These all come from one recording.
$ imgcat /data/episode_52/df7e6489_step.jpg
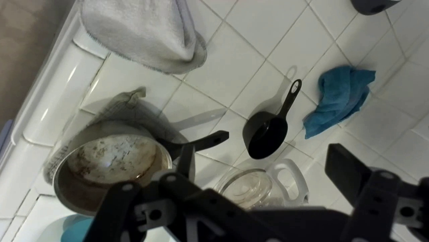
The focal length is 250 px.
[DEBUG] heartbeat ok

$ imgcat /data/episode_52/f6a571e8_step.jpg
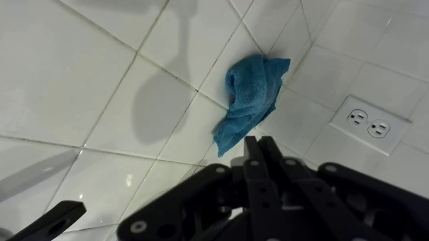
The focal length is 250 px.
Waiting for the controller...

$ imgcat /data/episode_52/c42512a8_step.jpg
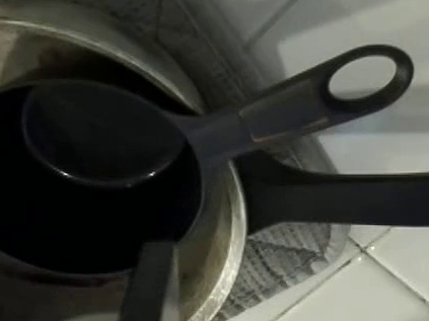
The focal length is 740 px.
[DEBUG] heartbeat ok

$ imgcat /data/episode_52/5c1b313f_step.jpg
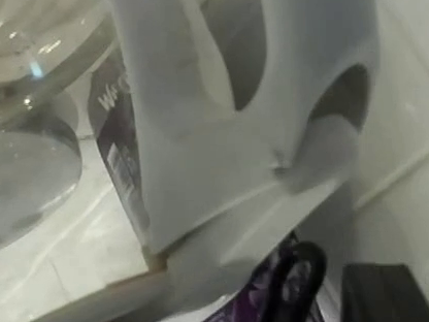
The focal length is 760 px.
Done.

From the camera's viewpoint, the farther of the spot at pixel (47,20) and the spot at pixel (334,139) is the spot at pixel (47,20).
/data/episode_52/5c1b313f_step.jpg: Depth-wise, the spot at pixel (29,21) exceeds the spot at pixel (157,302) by 12.8 centimeters.
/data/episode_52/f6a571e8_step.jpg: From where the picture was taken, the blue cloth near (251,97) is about 37.3 centimeters away.
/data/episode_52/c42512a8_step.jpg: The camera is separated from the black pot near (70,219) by 33.9 centimeters.
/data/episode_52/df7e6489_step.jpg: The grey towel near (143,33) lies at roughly 33.6 centimeters from the camera.
